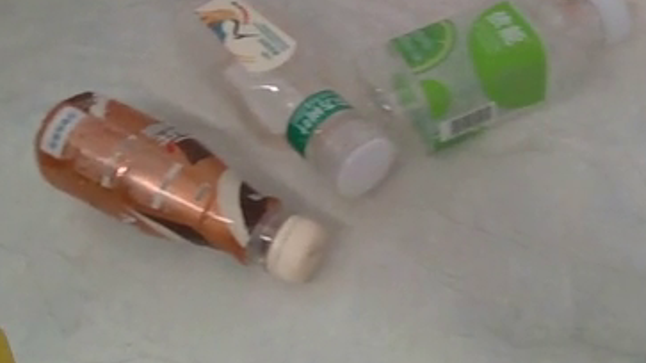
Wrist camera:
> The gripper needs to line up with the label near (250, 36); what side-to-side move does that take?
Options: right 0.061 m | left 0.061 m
left 0.061 m
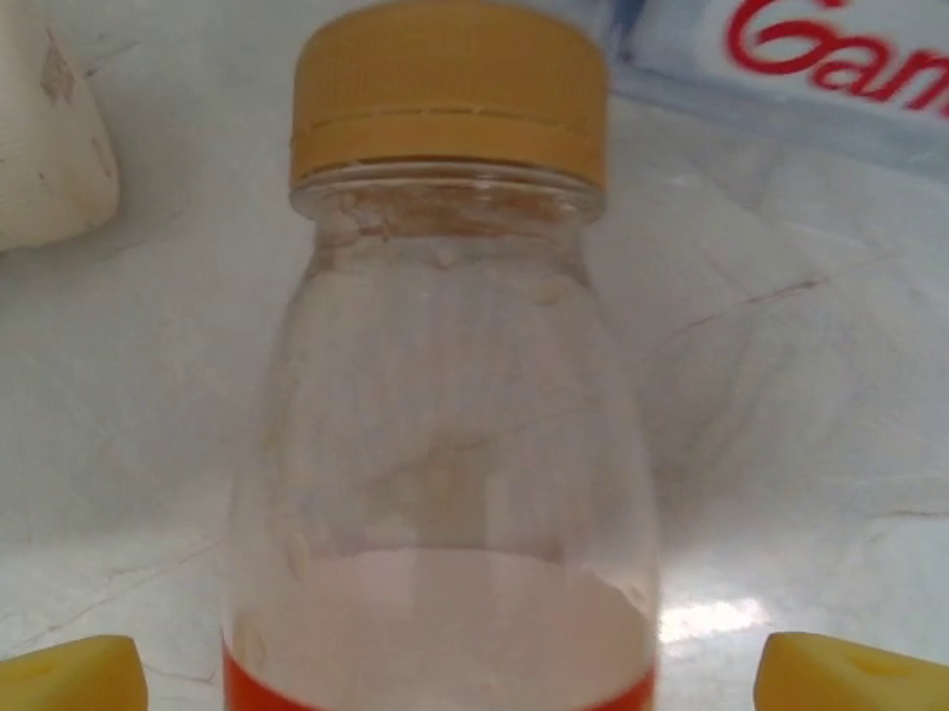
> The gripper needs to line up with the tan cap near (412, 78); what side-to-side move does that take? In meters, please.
Left 0.004 m.
